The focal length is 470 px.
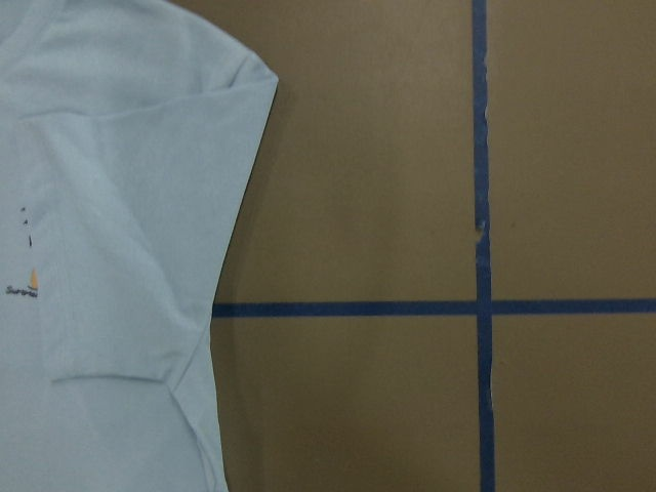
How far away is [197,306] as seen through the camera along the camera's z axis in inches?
12.41

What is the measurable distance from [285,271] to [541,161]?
19.1 centimetres

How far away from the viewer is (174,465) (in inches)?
12.39

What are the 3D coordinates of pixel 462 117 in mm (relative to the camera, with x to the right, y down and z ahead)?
(92, -88, 327)

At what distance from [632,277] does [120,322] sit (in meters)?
0.35

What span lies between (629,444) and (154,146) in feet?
1.25

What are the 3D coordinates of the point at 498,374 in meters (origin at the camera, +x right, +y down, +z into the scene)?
(0.114, 0.087, 0.318)

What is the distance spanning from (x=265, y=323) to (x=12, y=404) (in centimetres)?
17.8

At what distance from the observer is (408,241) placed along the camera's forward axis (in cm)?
32.3

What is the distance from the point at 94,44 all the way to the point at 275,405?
278mm

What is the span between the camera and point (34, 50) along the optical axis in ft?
1.08

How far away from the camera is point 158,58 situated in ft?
1.08

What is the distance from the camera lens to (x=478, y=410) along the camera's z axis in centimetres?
31.7

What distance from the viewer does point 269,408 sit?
31.9 centimetres

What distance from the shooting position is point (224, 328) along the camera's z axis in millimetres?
322

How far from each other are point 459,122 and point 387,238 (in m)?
0.09

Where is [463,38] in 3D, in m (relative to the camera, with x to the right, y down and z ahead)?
(0.093, -0.143, 0.329)

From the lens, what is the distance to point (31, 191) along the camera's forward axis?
1.063ft
